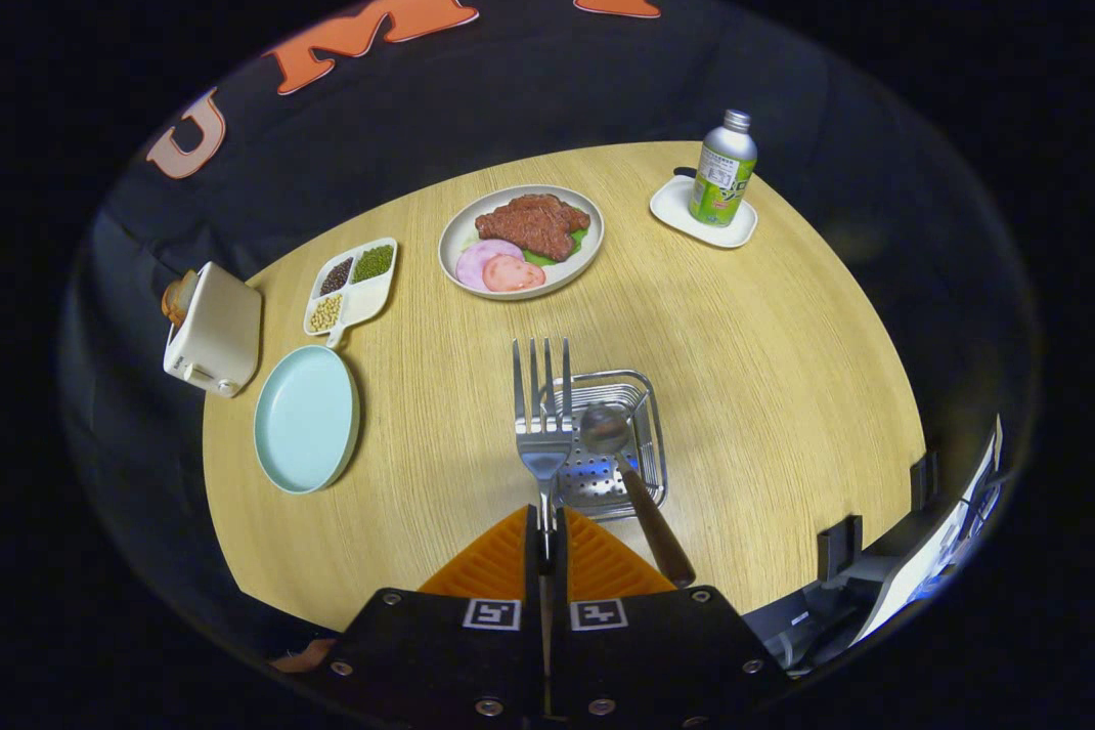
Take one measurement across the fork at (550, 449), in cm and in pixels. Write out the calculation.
True size ≈ 2.5 cm
Opposite edges: (518, 451), (571, 449)
Size in the image = sqrt((571 - 518)^2 + (451 - 449)^2) = 53 px
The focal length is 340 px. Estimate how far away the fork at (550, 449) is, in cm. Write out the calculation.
Distance from the camera = focal length * true size / size in the image = 340 * 2.5 / 53 = 16.0 cm
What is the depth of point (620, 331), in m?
0.325
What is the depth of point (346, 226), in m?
0.507
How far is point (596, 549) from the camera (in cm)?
10.2
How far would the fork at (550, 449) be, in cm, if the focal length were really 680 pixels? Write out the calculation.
Distance from the camera = focal length * true size / size in the image = 680 * 2.5 / 53 = 32.1 cm
